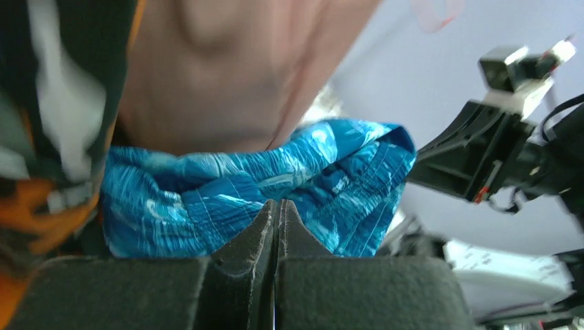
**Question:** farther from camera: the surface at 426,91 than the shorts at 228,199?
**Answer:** yes

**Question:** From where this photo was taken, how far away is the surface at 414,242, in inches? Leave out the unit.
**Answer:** 20.8

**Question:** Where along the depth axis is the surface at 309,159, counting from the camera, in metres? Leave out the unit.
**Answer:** 0.239

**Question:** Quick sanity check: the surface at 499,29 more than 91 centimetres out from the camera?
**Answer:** no

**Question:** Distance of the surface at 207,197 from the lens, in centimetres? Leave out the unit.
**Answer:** 19.1

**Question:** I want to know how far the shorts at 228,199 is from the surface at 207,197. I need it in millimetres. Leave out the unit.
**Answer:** 13

